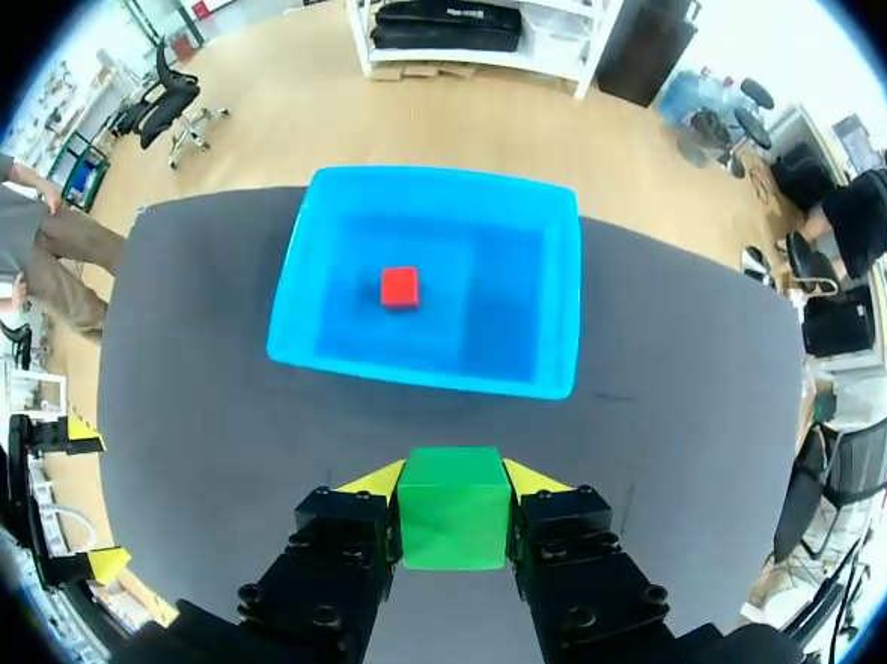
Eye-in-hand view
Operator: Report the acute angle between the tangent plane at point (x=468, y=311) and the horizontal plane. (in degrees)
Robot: approx. 1 degree
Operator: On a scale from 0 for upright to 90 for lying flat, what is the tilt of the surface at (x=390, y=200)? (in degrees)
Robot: approx. 5 degrees
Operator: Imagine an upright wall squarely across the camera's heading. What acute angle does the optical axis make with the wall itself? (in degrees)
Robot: approx. 10 degrees
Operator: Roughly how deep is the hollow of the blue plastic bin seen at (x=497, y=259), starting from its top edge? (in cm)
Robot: approx. 7 cm
